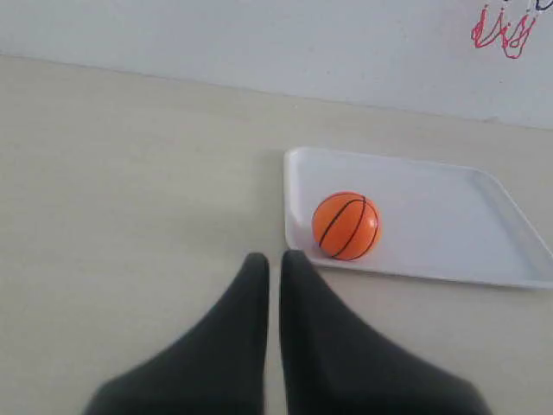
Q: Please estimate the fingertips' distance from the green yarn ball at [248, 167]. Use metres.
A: I can't see the green yarn ball here.
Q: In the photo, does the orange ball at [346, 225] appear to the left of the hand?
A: No
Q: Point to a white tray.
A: [432, 217]
